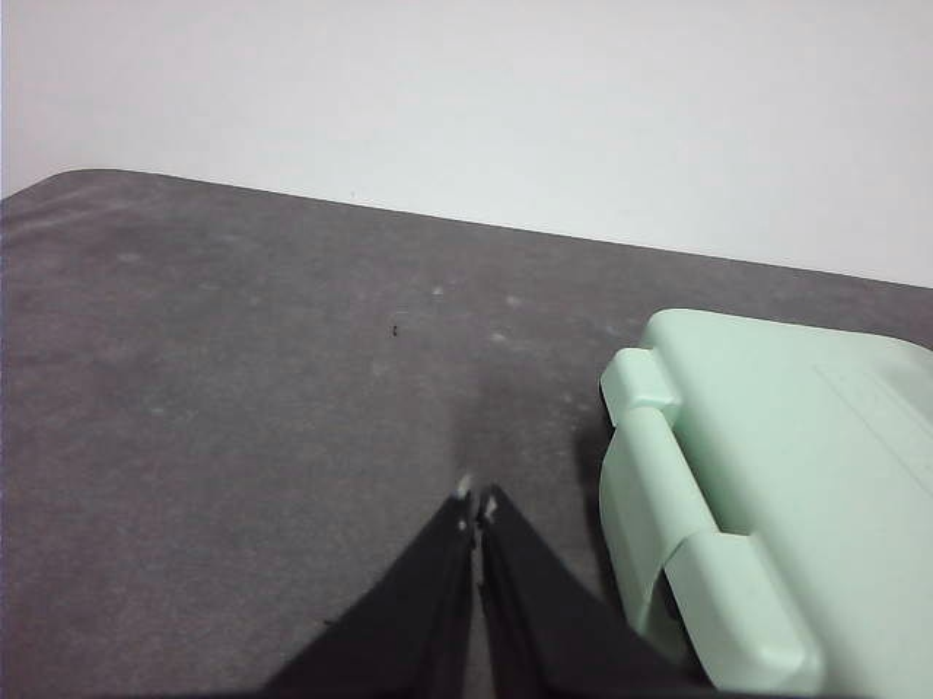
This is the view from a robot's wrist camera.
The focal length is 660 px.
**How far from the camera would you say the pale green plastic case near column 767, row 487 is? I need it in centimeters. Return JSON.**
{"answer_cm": 22.9}

